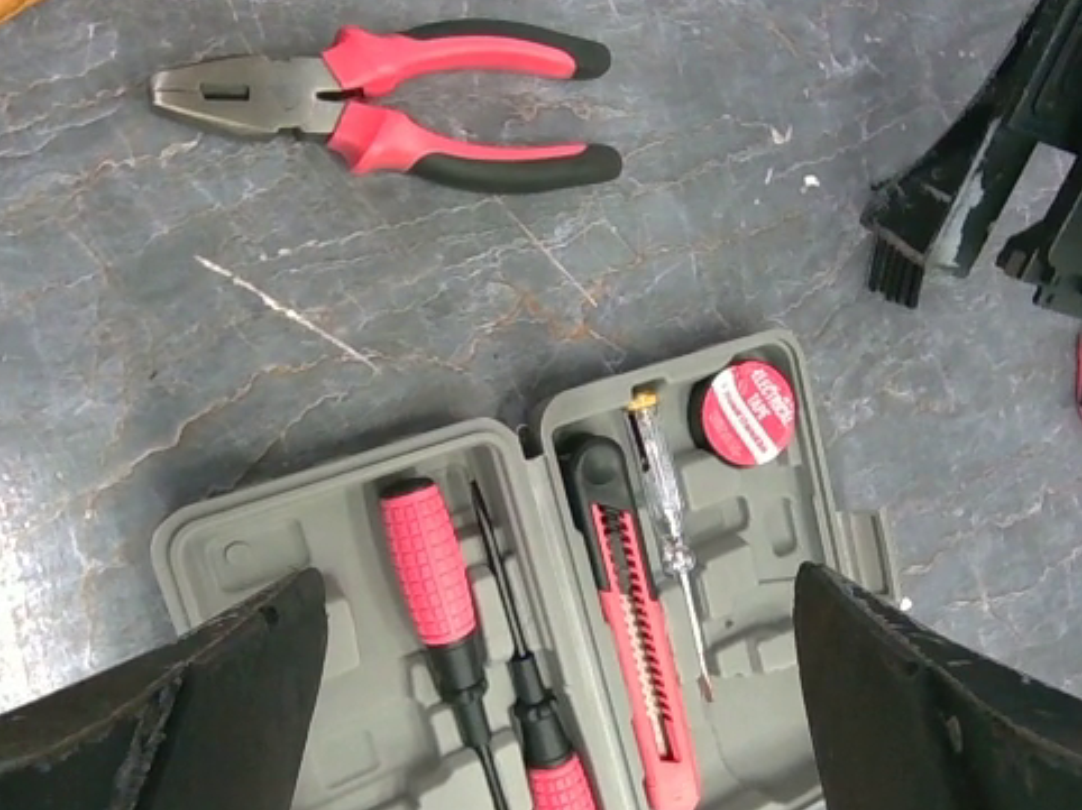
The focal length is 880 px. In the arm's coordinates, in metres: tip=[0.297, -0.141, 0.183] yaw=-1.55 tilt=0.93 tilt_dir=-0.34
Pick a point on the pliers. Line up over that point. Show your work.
Pliers: pixel (250, 93)
Spot straight below the gripper: (352, 525)
Error right in the picture ≈ -0.034 m
Error up in the picture ≈ 0.136 m
Picture right, in the arm's axes = (cos(yaw), sin(yaw)) = (cos(-1.55), sin(-1.55)) = (0.021, -1.000)
Picture up, in the arm's axes = (-sin(yaw), cos(yaw)) = (1.000, 0.021)
Move = error right * picture right + error up * picture up = -0.034 * (0.021, -1.000) + 0.136 * (1.000, 0.021) = (0.135, 0.037) m
New position = tip + move = (0.297, -0.141) + (0.135, 0.037) = (0.432, -0.104) m
Distance to move = sqrt(0.135^2 + 0.037^2) = 0.140 m
Lined up before moving (within 0.02 m)? 0.140 >= 0.02, so no
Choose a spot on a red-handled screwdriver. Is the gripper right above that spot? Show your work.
Red-handled screwdriver: pixel (425, 546)
Spot straight below the gripper: (352, 525)
Error right in the picture ≈ 0.020 m
Error up in the picture ≈ -0.006 m
Picture right, in the arm's axes = (cos(yaw), sin(yaw)) = (cos(-1.55), sin(-1.55)) = (0.021, -1.000)
Picture up, in the arm's axes = (-sin(yaw), cos(yaw)) = (1.000, 0.021)
Move = error right * picture right + error up * picture up = 0.020 * (0.021, -1.000) + (-0.006) * (1.000, 0.021) = (-0.006, -0.020) m
New position = tip + move = (0.297, -0.141) + (-0.006, -0.020) = (0.291, -0.161) m
Distance to move = sqrt((-0.006)^2 + (-0.020)^2) = 0.021 m
Lined up (within 0.02 m)? 0.021 >= 0.02, so no
